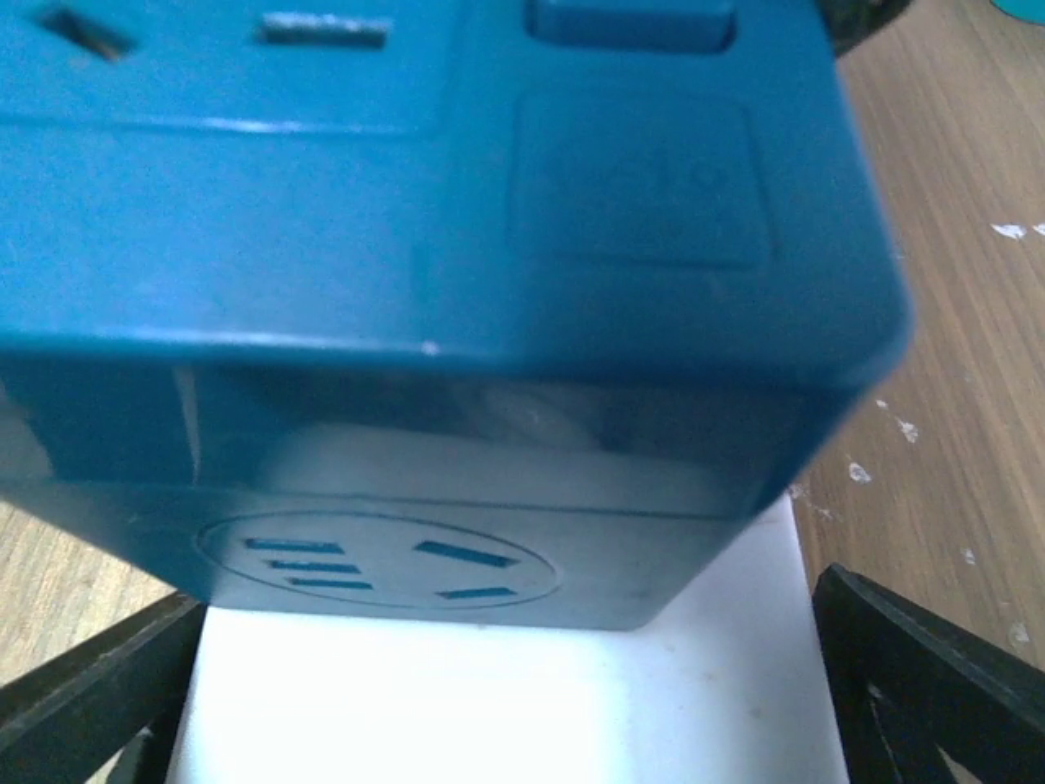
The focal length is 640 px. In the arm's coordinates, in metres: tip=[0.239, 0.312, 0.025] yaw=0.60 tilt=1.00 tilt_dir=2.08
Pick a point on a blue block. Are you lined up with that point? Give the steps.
Blue block: pixel (448, 309)
Where the gripper would land if lowered straight down: (528, 614)
Offset right in the image ≈ -0.014 m
Offset up in the image ≈ -0.001 m
Image right, in the arm's axes = (cos(yaw), sin(yaw)) = (cos(0.60), sin(0.60)) = (0.825, 0.565)
Image up, in the arm's axes = (-sin(yaw), cos(yaw)) = (-0.565, 0.825)
Move = offset right × image right + offset up × image up = -0.014 × (0.825, 0.565) + (-0.001) × (-0.565, 0.825) = (-0.011, -0.009) m
Goal = tip + move = (0.239, 0.312) + (-0.011, -0.009) = (0.228, 0.303) m
Length of the move = √((-0.011)² + (-0.009)²) = 0.014 m
Lined up (within 0.02 m)? 0.014 < 0.02, so yes
